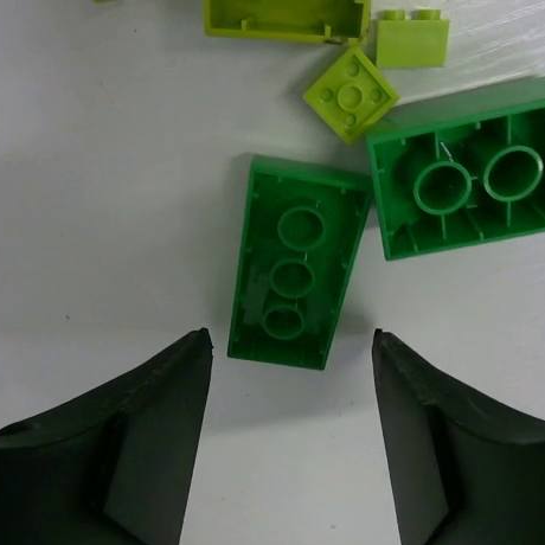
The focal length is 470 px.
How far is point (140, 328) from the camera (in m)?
0.157
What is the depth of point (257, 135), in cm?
12.1
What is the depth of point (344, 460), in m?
0.196
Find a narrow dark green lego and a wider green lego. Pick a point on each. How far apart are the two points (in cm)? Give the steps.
Narrow dark green lego: at (293, 263), depth ≈ 13.5 cm
Wider green lego: at (479, 166), depth ≈ 10.6 cm
Difference in the image plane ≈ 4.9 cm
Depth difference = 13.5 − 10.6 = 2.9 cm
Straight-line distance = √(difference in the image plane² + depth difference²) = √(4.9² + 2.9²) = 5.7 cm
